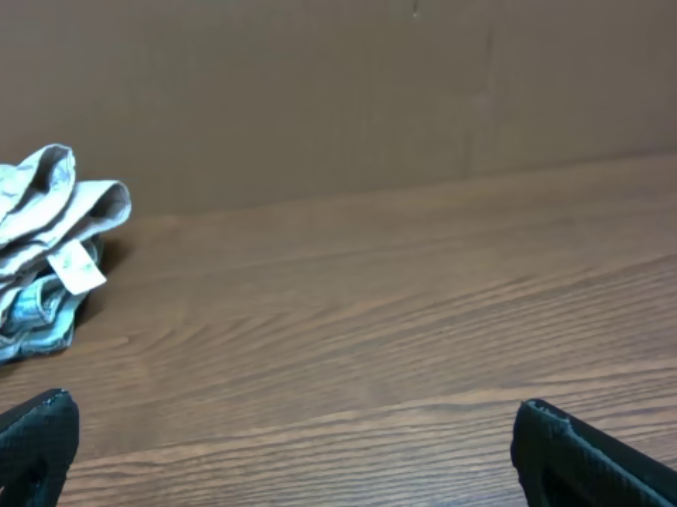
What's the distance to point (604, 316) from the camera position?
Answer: 0.396 m
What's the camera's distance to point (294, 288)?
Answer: 0.440 m
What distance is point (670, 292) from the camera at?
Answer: 0.422 m
